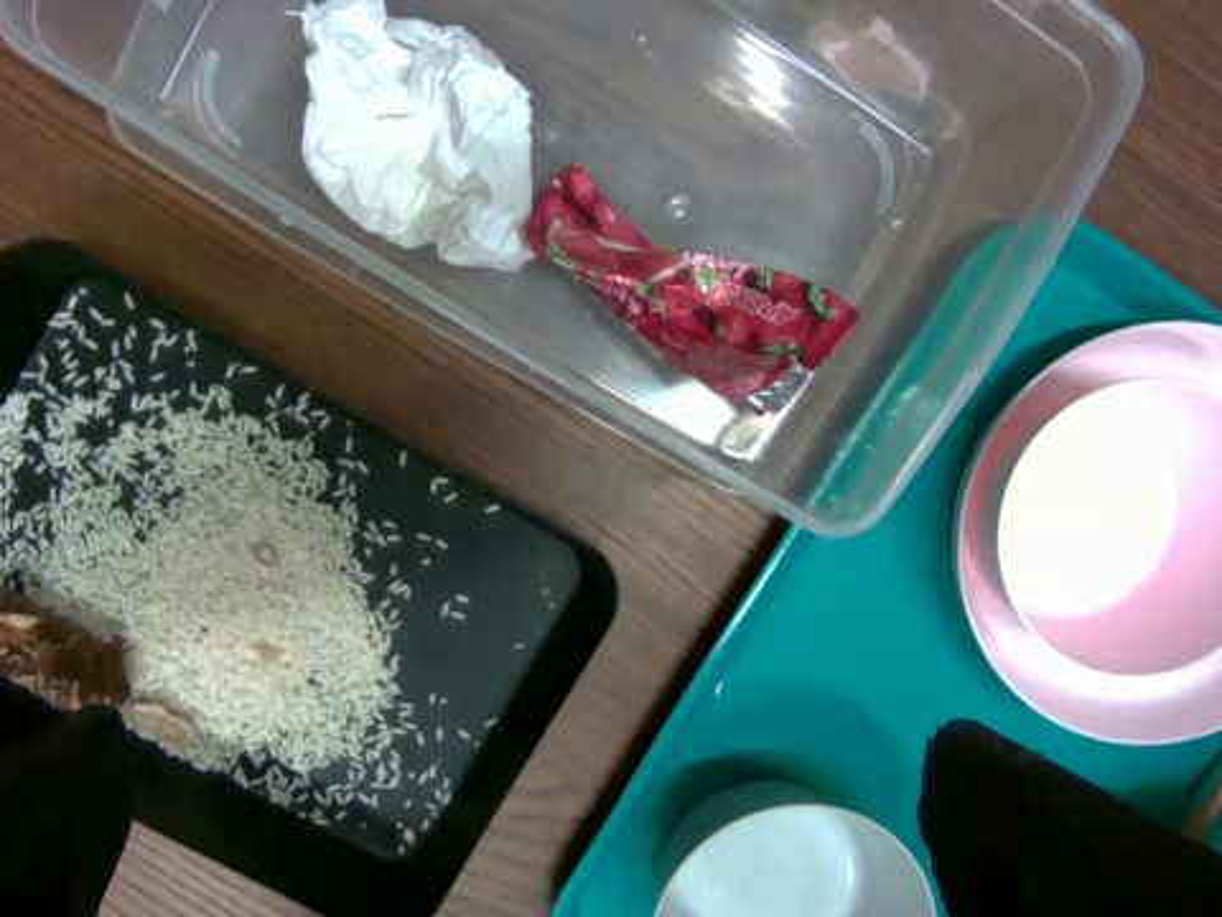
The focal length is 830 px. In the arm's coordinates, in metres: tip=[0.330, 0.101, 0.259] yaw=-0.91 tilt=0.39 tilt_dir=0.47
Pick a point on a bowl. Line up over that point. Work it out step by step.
Bowl: pixel (775, 854)
Where the gripper would land: (481, 493)
Gap right in the image ≈ 0.134 m
Gap up in the image ≈ -0.165 m
Image right, in the arm's axes = (cos(yaw), sin(yaw)) = (cos(-0.91), sin(-0.91)) = (0.614, -0.790)
Image up, in the arm's axes = (-sin(yaw), cos(yaw)) = (0.790, 0.614)
Move = gap right × image right + gap up × image up = 0.134 × (0.614, -0.790) + (-0.165) × (0.790, 0.614) = (-0.048, -0.207) m
Goal = tip + move = (0.330, 0.101) + (-0.048, -0.207) = (0.282, -0.106) m
Length of the move = √((-0.048)² + (-0.207)²) = 0.212 m
Lined up before the move (within 0.02 m)? 0.212 ≥ 0.02, so no
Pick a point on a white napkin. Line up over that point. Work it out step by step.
White napkin: pixel (418, 103)
Where the gripper would land: (481, 493)
Gap right in the image ≈ -0.024 m
Gap up in the image ≈ 0.149 m
Image right, in the arm's axes = (cos(yaw), sin(yaw)) = (cos(-0.91), sin(-0.91)) = (0.614, -0.790)
Image up, in the arm's axes = (-sin(yaw), cos(yaw)) = (0.790, 0.614)
Move = gap right × image right + gap up × image up = -0.024 × (0.614, -0.790) + 0.149 × (0.790, 0.614) = (0.103, 0.110) m
Goal = tip + move = (0.330, 0.101) + (0.103, 0.110) = (0.433, 0.211) m
Length of the move = √(0.103² + 0.110²) = 0.151 m
Lined up before the move (within 0.02 m)? 0.151 ≥ 0.02, so no
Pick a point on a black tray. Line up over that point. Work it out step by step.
Black tray: pixel (505, 663)
Where the gripper would land: (481, 493)
Gap right in the image ≈ 0.011 m
Gap up in the image ≈ -0.076 m
Image right, in the arm's axes = (cos(yaw), sin(yaw)) = (cos(-0.91), sin(-0.91)) = (0.614, -0.790)
Image up, in the arm's axes = (-sin(yaw), cos(yaw)) = (0.790, 0.614)
Move = gap right × image right + gap up × image up = 0.011 × (0.614, -0.790) + (-0.076) × (0.790, 0.614) = (-0.053, -0.055) m
Goal = tip + move = (0.330, 0.101) + (-0.053, -0.055) = (0.277, 0.046) m
Length of the move = √((-0.053)² + (-0.055)²) = 0.076 m
Lined up before the move (within 0.02 m)? 0.076 ≥ 0.02, so no
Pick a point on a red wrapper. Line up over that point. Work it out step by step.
Red wrapper: pixel (737, 319)
Where the gripper would land: (481, 493)
Gap right in the image ≈ 0.093 m
Gap up in the image ≈ 0.071 m
Image right, in the arm's axes = (cos(yaw), sin(yaw)) = (cos(-0.91), sin(-0.91)) = (0.614, -0.790)
Image up, in the arm's axes = (-sin(yaw), cos(yaw)) = (0.790, 0.614)
Move = gap right × image right + gap up × image up = 0.093 × (0.614, -0.790) + 0.071 × (0.790, 0.614) = (0.113, -0.030) m
Goal = tip + move = (0.330, 0.101) + (0.113, -0.030) = (0.443, 0.071) m
Length of the move = √(0.113² + (-0.030)²) = 0.117 m
Lined up before the move (within 0.02 m)? 0.117 ≥ 0.02, so no
